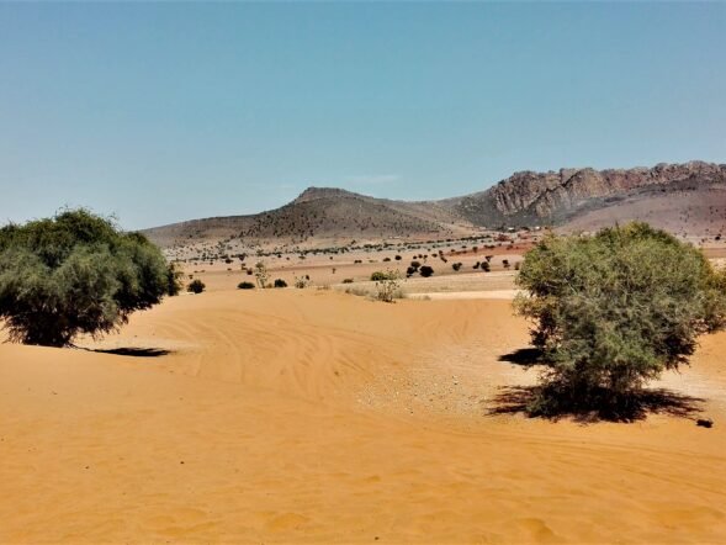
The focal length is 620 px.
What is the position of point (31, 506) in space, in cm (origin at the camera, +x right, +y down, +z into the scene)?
(-365, 258, 678)

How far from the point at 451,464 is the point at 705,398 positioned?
8312 millimetres

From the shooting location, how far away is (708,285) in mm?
16562

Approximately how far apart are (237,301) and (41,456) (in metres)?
22.8

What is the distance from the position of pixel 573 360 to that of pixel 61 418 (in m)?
9.16

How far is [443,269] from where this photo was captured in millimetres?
65197

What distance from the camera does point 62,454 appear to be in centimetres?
865

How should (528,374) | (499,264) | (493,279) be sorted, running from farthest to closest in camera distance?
1. (499,264)
2. (493,279)
3. (528,374)

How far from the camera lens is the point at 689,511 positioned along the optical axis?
6.76 meters

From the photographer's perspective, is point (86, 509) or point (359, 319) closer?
point (86, 509)

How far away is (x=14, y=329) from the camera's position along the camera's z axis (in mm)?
19150

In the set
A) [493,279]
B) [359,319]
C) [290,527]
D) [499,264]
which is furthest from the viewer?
[499,264]

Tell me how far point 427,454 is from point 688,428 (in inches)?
214

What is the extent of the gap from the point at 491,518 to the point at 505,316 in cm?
2162

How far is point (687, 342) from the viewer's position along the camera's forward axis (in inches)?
495

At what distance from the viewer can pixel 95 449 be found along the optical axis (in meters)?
8.93

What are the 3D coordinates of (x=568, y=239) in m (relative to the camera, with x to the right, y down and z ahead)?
(5.34, -0.84, 16.18)

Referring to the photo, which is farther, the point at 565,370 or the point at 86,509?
the point at 565,370

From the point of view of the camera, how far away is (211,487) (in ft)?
24.8

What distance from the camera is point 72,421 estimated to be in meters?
10.3

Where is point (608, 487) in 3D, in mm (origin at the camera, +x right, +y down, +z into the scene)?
(2937, 2579, 7478)

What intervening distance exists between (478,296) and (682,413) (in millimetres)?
24774

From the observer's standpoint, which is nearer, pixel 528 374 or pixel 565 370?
pixel 565 370
